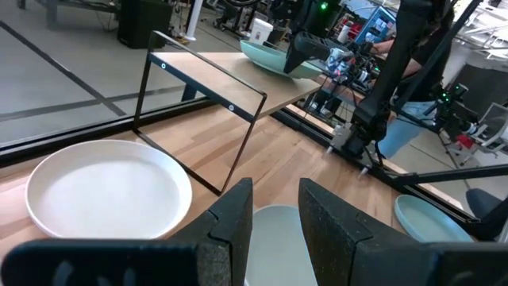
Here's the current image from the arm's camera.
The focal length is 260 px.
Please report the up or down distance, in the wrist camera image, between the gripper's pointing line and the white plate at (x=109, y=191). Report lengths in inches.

down by 4.7 inches

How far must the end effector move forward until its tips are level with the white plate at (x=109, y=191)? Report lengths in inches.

8.0 inches

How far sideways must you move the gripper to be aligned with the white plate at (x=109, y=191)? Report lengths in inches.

left by 8.1 inches

